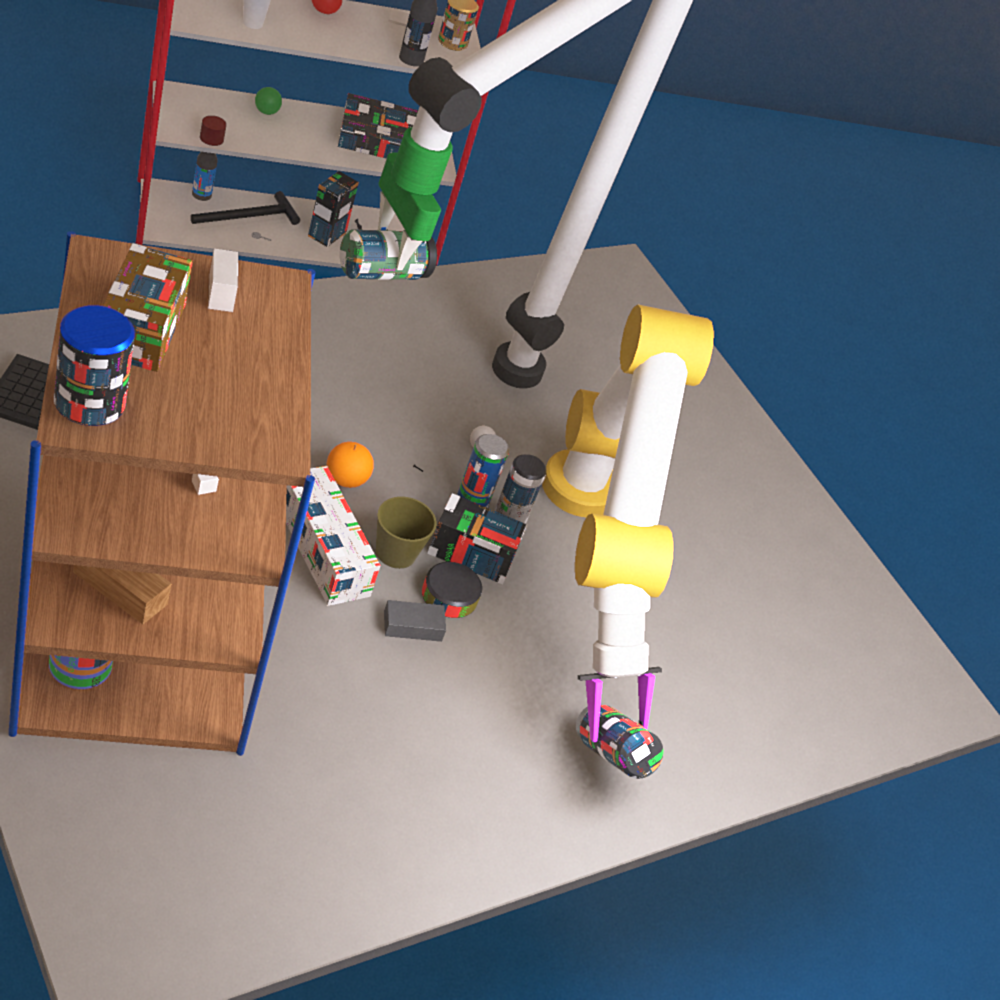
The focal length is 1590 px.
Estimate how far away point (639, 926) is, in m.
2.984
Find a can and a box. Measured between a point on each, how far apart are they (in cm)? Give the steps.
Can: pixel (484, 469), depth ≈ 239.9 cm
Box: pixel (333, 541), depth ≈ 226.6 cm
Offset across the image ≈ 23.8 cm
Depth offset = 239.9 - 226.6 = 13.3 cm
Distance = √(offset across the image² + depth offset²) = √(23.8² + 13.3²) = 27.3 cm
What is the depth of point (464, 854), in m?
2.052
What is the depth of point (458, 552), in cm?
237.4
